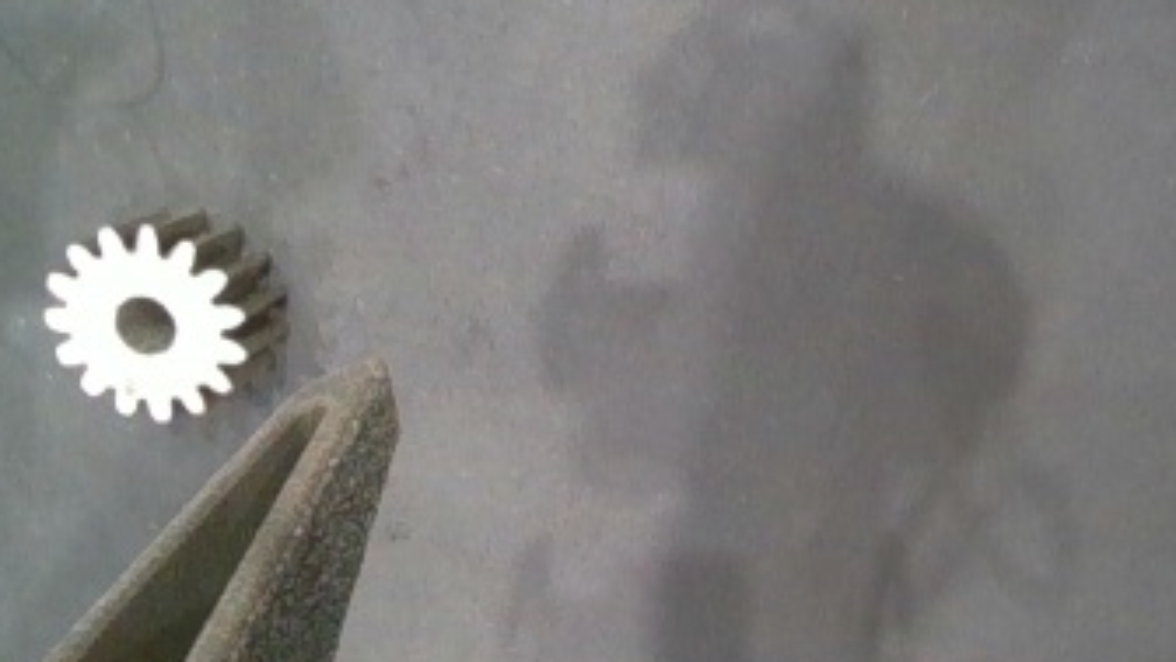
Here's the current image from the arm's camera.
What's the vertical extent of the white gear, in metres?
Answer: 0.030
